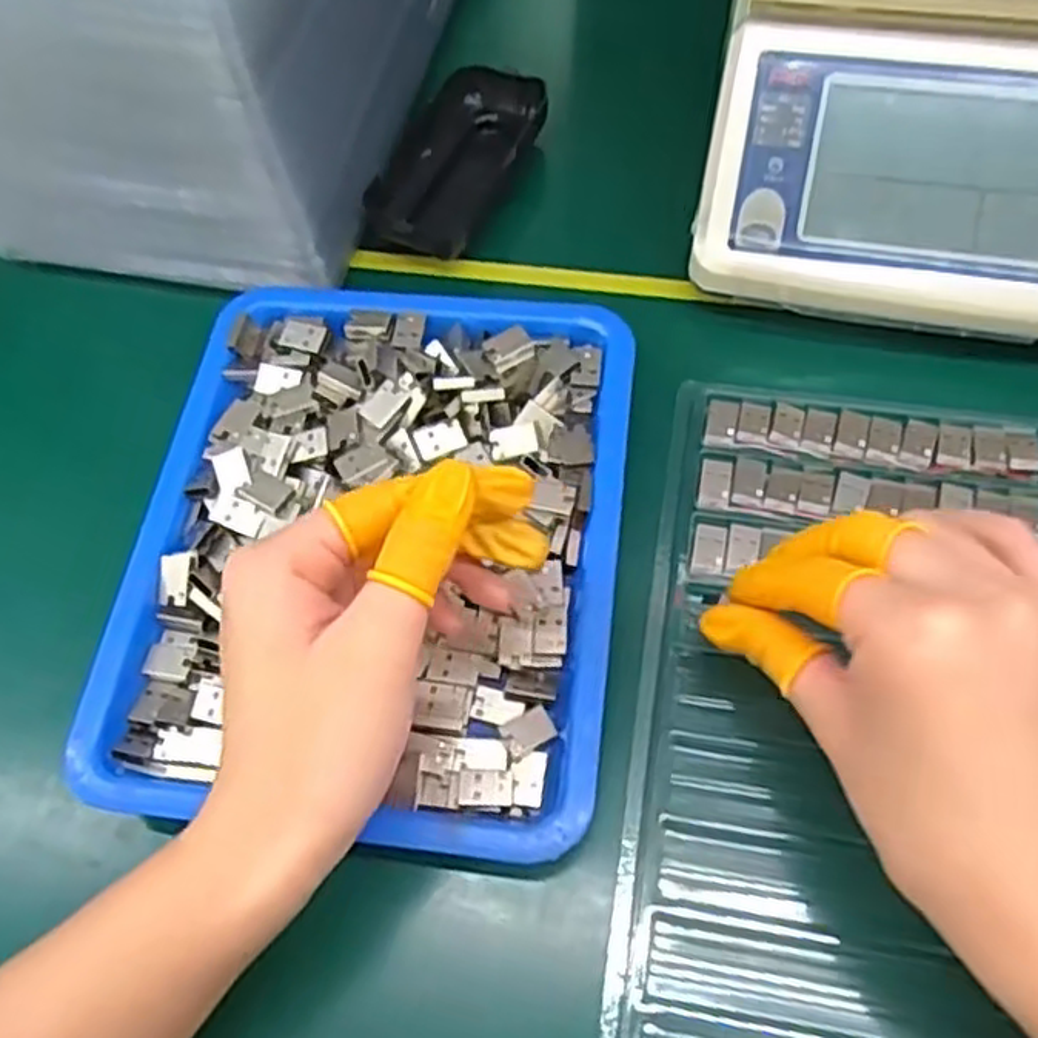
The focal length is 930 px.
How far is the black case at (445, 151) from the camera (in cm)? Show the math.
Edge pixels: (513, 73), (397, 250)
True span ≈ 10.1 cm
Apparent span = √((513 − 397)² + (250 − 73)²) = 212 px
Distance from the camera = focal length × true span / apparent span = 930 × 10.1 / 212 = 44.3 cm
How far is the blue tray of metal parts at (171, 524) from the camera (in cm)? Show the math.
Edge pixels: (362, 291), (365, 843)
True span ≈ 20.5 cm
Apparent span = √((365 − 362)² + (843 − 291)²) = 552 px
Distance from the camera = focal length × true span / apparent span = 930 × 20.5 / 552 = 34.5 cm
